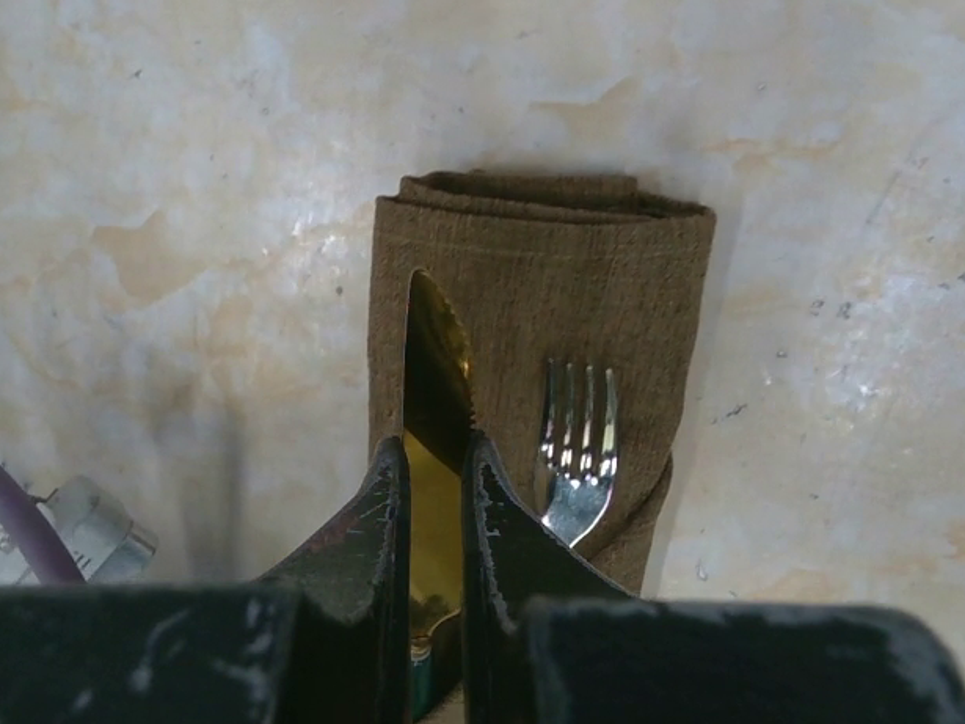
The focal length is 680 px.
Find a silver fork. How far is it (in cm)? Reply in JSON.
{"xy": [579, 484], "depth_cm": 19.8}
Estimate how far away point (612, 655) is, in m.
0.031
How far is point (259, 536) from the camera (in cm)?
24.3
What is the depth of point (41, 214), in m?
0.229
